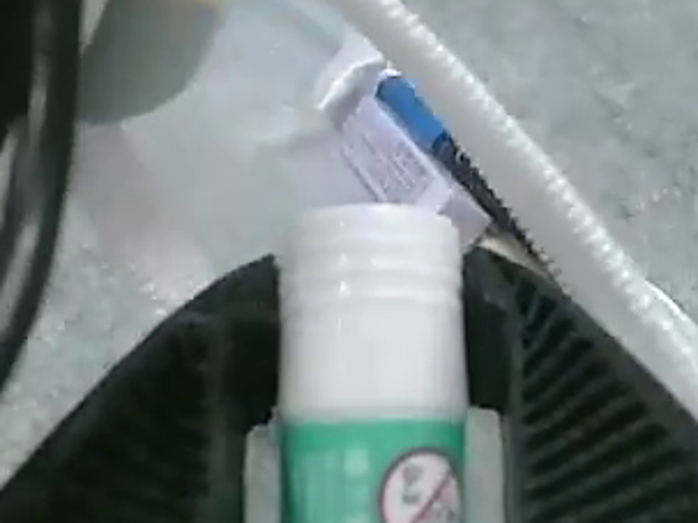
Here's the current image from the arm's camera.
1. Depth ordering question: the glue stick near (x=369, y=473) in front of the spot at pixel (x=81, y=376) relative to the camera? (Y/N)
Y
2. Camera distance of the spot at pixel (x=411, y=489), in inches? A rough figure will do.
~5 inches
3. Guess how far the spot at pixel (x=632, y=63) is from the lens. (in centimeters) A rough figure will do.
~35 centimeters
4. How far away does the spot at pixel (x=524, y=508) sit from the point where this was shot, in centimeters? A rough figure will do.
~10 centimeters
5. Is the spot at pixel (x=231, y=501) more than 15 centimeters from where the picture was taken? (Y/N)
N
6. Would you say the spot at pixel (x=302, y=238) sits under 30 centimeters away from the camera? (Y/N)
Y
